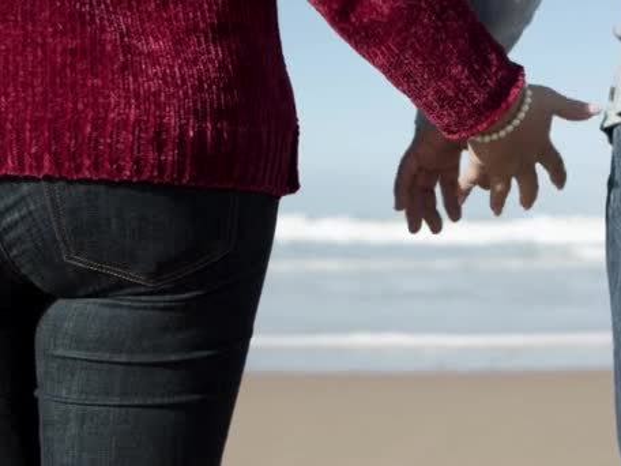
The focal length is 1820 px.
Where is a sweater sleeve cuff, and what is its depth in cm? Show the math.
Location: (495, 113)
Opposite edges: (455, 139), (524, 83)
Span in the image = sqrt((524 - 455)^2 + (139 - 83)^2) = 89 px
True span ≈ 8.1 cm
Distance from the camera = focal length * true span / span in the image = 1820 * 8.1 / 89 = 165.6 cm
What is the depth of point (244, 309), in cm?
160.2
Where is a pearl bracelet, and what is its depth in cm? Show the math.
Location: (511, 123)
Opposite edges: (475, 142), (531, 100)
Span in the image = sqrt((531 - 475)^2 + (142 - 100)^2) = 70 px
True span ≈ 6.5 cm
Distance from the camera = focal length * true span / span in the image = 1820 * 6.5 / 70 = 169.0 cm
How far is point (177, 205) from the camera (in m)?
1.51
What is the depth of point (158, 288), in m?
1.54
